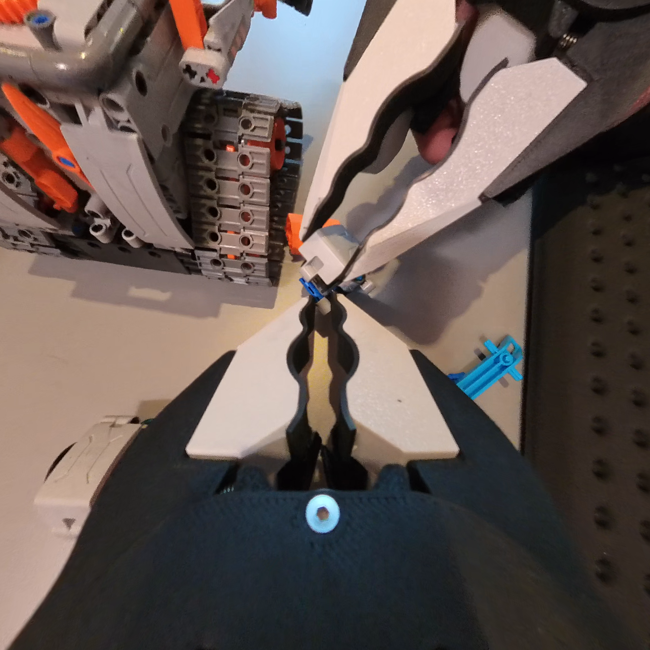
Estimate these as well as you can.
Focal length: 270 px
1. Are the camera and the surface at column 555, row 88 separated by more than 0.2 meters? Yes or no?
No
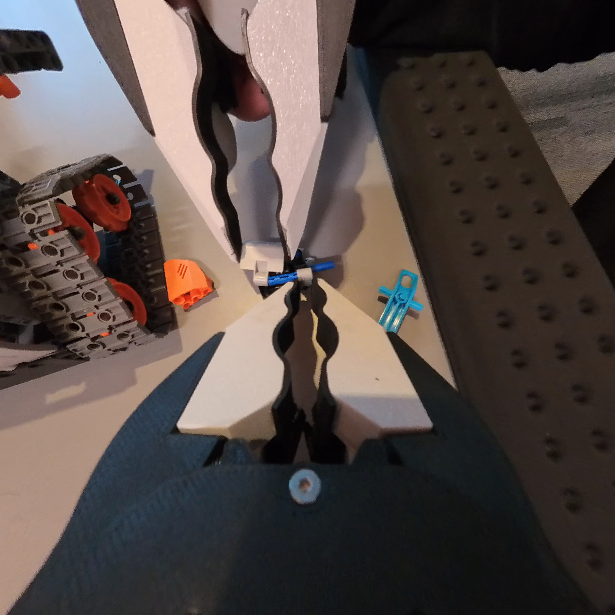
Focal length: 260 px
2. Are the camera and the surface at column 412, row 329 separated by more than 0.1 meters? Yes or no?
Yes
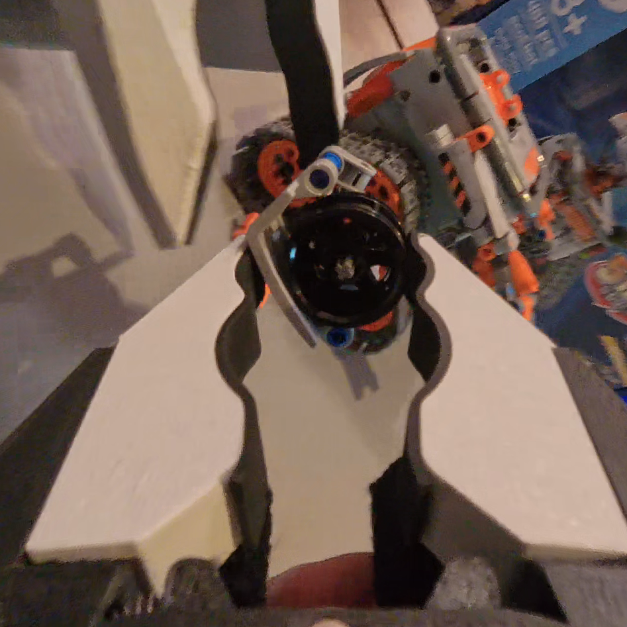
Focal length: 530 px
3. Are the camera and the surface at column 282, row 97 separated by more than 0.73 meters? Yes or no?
No
